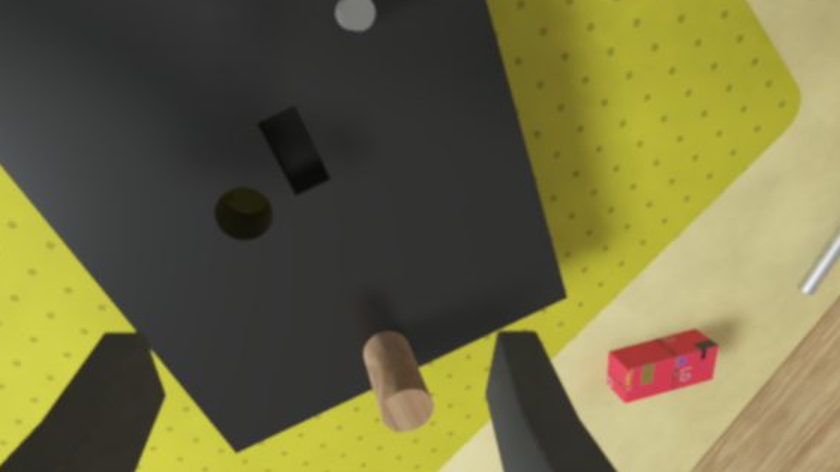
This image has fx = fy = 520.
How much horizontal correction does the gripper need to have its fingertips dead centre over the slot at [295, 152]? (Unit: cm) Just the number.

2.4

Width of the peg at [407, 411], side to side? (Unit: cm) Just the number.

2.2

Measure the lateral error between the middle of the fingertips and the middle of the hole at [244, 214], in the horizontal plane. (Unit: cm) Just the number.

2.2

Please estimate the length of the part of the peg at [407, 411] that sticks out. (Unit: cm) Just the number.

4.2

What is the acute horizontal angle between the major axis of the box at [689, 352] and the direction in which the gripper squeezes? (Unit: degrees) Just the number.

10

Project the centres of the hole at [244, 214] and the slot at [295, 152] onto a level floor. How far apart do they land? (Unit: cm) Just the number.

3.2

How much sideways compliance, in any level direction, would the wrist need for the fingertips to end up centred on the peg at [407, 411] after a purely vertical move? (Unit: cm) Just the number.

8.2

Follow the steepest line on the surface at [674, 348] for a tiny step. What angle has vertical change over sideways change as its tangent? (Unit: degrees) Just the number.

89

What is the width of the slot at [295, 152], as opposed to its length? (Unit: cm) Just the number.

1.6

